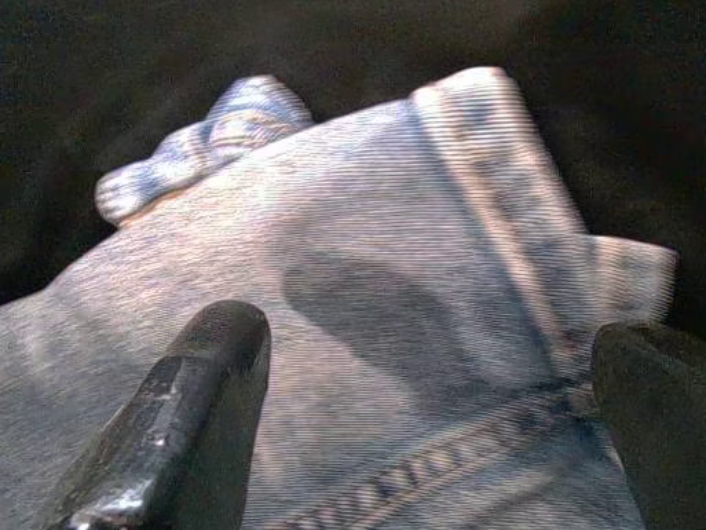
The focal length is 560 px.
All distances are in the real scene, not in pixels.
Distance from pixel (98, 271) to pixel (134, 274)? 9 mm
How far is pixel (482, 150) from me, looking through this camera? 95 mm
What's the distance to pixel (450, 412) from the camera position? 114 mm
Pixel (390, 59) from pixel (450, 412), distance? 72 mm
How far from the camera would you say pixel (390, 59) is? 115 mm
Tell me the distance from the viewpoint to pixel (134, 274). 120 mm
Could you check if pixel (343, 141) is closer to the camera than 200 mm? yes
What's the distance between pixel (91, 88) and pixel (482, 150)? 88 mm
